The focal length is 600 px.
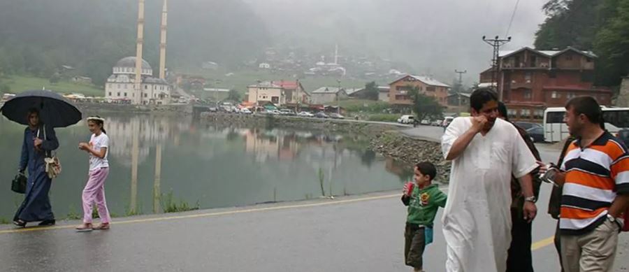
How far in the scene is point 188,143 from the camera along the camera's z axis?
1753 inches

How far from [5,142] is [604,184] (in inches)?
1526

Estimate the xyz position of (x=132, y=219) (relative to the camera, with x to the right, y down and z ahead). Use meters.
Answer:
(-2.24, 1.03, 7.34)

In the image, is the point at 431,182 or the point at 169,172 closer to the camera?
the point at 431,182

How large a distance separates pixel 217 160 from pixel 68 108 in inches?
968

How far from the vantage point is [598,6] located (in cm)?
4959

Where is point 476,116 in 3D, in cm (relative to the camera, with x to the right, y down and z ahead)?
(94, -11, 343)

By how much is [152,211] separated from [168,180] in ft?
30.7

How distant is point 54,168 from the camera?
6.43 meters

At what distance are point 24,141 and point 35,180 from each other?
48 centimetres

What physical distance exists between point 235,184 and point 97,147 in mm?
14365

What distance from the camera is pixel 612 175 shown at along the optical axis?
317 centimetres

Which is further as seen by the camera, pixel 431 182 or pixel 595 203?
pixel 431 182

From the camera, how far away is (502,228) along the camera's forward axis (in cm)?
344

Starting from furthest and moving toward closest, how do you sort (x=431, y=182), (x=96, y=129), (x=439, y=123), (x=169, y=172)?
(x=439, y=123), (x=169, y=172), (x=96, y=129), (x=431, y=182)

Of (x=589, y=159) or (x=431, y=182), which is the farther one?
(x=431, y=182)

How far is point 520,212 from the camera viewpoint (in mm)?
3697

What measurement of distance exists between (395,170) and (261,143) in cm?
2063

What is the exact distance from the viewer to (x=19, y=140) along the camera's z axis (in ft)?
129

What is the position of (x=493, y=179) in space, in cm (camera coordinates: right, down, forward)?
(100, 24, 334)

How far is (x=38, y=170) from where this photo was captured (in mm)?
6398

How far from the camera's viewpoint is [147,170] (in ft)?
82.5

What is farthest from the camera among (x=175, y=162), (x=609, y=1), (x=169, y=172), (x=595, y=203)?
(x=609, y=1)
